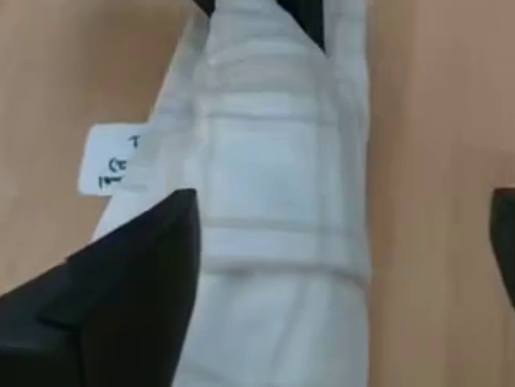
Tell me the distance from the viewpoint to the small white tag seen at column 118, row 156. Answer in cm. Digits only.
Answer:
24.8
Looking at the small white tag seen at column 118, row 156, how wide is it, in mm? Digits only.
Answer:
21
